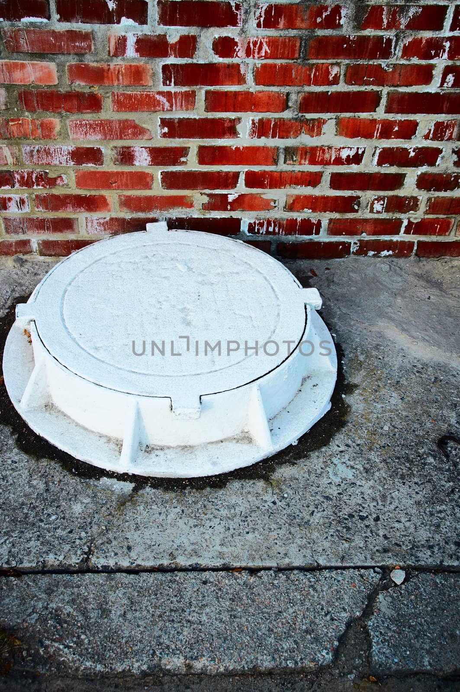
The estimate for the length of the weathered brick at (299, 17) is 0.25 metres.
